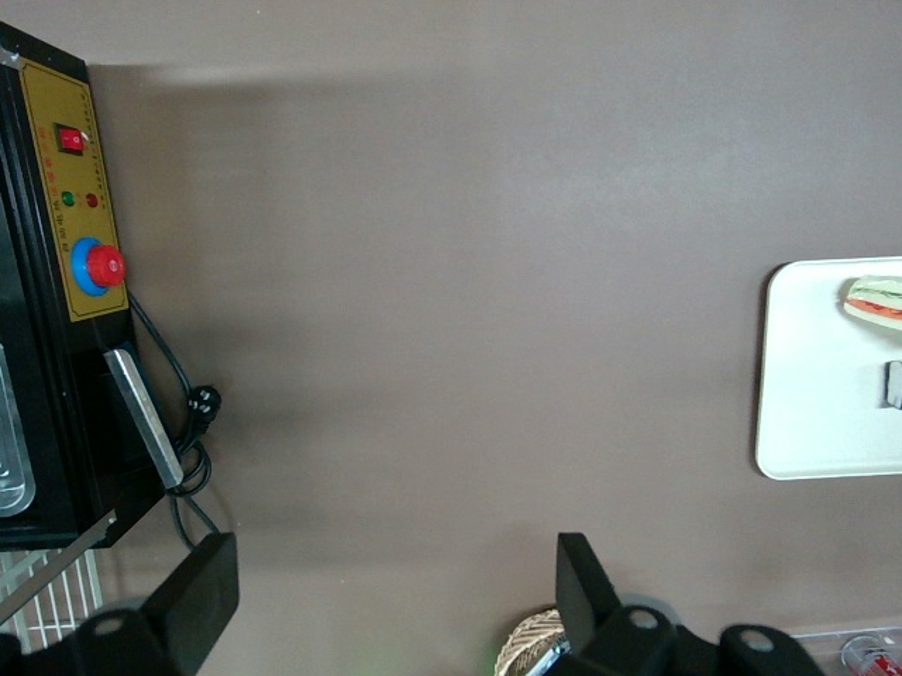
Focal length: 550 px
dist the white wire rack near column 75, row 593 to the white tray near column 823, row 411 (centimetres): 91.6
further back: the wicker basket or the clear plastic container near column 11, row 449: wicker basket
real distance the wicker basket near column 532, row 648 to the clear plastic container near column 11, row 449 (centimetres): 57.9
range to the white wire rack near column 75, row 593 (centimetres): 65.5
